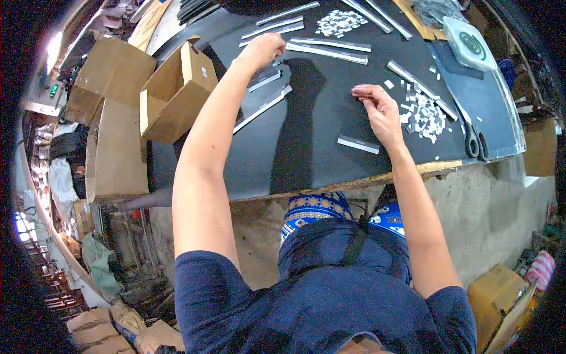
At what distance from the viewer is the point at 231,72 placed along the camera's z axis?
266 millimetres

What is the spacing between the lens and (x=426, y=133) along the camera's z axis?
0.293 m

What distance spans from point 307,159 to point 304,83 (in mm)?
174

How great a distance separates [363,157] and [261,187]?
22.2 centimetres

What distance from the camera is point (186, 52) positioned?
33.5 cm

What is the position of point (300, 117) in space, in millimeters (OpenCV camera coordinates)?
(16, -122, 371)

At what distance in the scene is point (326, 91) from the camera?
14.02 inches

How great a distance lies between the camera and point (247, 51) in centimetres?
27.5

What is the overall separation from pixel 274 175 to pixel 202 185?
0.601ft

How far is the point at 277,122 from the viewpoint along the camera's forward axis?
0.387 metres

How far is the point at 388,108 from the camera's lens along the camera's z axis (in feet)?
0.871

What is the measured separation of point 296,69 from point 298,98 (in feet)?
0.270

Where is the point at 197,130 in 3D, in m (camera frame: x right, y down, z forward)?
(-0.141, -0.065, 0.233)

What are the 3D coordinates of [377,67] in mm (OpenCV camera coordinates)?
(190, -242, 324)

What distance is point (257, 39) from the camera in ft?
0.923

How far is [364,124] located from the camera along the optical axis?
1.090ft
